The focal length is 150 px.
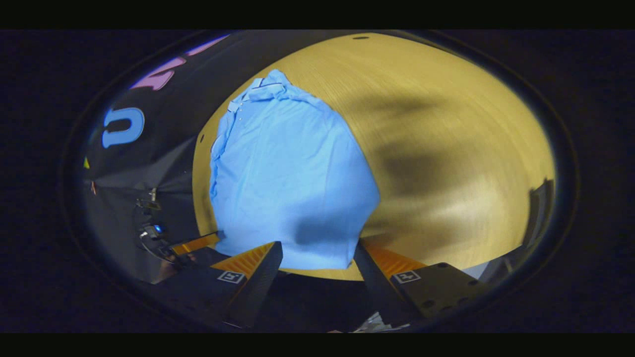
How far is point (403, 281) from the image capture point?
2.38 inches

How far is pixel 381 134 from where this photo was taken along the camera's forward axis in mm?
151

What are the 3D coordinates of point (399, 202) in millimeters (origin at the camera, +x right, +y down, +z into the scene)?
(88, 14, 144)

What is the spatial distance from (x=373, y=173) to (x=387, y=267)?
0.112 metres

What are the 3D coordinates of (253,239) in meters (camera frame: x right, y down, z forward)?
(-0.117, 0.102, 0.241)

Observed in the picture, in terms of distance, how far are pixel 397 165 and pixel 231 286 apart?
18.8cm

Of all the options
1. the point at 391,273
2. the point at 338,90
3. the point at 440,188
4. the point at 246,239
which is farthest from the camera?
the point at 246,239

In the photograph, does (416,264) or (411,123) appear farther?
(411,123)

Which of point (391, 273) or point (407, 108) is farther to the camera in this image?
point (407, 108)

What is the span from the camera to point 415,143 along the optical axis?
5.16 inches

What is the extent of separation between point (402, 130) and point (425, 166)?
2.12 inches

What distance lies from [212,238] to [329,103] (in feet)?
1.398

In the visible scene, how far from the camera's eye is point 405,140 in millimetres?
137

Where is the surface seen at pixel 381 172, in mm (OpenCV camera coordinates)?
(70, -22, 154)

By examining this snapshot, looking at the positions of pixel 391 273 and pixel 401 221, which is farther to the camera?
pixel 401 221

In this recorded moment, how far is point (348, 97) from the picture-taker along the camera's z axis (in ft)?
0.545

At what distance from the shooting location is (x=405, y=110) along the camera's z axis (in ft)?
0.431

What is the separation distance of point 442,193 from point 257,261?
0.642 ft

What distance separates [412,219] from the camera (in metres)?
0.136

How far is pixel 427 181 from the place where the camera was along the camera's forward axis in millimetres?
127

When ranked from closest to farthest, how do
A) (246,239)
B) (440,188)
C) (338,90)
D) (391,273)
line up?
(391,273)
(440,188)
(338,90)
(246,239)

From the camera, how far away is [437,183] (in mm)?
121

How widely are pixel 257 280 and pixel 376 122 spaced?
8.28 inches
